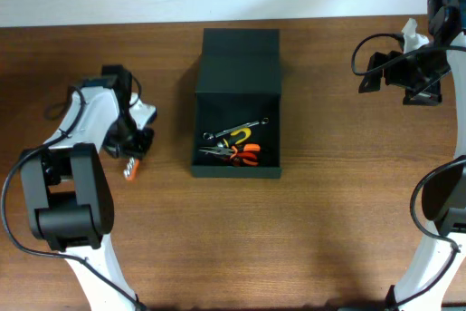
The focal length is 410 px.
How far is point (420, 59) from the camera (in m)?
0.680
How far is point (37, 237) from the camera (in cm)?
53.0
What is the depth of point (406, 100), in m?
0.818
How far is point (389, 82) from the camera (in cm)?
71.3
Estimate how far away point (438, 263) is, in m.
0.597
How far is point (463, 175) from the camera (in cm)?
48.4
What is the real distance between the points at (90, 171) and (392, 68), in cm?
52.2
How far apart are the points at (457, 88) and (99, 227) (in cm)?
51.4
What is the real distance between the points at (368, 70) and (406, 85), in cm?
8.2
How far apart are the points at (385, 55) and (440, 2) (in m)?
0.122
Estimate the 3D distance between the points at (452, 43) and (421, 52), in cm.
10.6
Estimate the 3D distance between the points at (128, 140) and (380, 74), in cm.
49.2
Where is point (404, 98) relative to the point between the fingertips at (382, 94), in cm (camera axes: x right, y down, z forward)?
4.7, 0.7, 0.5
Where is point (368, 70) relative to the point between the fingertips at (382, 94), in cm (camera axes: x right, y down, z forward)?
-4.3, -3.9, -5.0
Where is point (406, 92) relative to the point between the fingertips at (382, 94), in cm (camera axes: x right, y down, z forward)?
1.6, 0.5, -8.0
